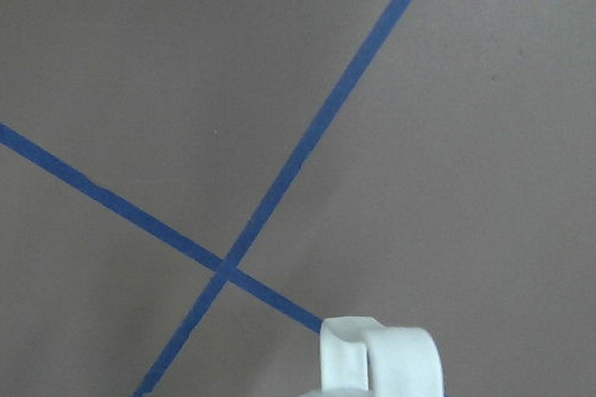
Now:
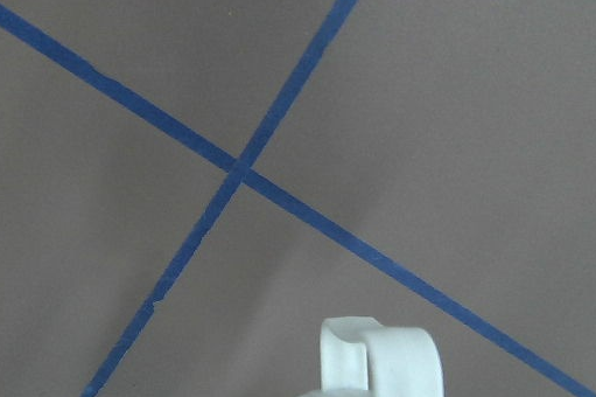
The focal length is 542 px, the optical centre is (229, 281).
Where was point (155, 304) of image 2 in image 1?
[144, 395]
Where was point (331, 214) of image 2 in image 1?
[313, 309]
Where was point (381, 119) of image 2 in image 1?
[357, 223]
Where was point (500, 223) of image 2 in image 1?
[474, 316]
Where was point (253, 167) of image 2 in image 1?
[239, 266]
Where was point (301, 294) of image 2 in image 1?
[286, 385]
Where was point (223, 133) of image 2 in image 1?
[210, 236]
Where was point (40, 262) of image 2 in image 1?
[33, 357]
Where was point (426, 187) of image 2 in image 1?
[402, 283]
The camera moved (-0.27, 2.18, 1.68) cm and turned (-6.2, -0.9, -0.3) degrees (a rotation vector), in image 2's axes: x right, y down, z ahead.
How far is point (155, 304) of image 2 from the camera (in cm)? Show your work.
In image 1: (144, 395)
Lens distortion: small
Corrected for the turn = (144, 395) rotated by (6.2, 0.9, 0.3) degrees = (154, 334)
Disparity in y = 334 − 304 = 30 px
Pixels from centre = 334 − 281 = 53 px
Depth = (focal length × move down − pixels from centre × move ahead) / disparity = (542 × 2.18 − 53 × 1.68) / 30 = (1181.56 − 89.04) / 30 = 1092.52 / 30 = 36.4 cm
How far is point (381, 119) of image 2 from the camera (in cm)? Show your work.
In image 1: (357, 223)
Lens distortion: small
Corrected for the turn = (357, 223) rotated by (6.2, 0.9, 0.3) degrees = (369, 163)
Disparity in y = 163 − 119 = 44 px
Pixels from centre = 163 − 281 = -118 px
Depth = (focal length × move down − pixels from centre × move ahead) / disparity = (542 × 2.18 − (-118) × 1.68) / 44 = (1181.56 − (-198.24)) / 44 = 1379.8 / 44 = 31.4 cm
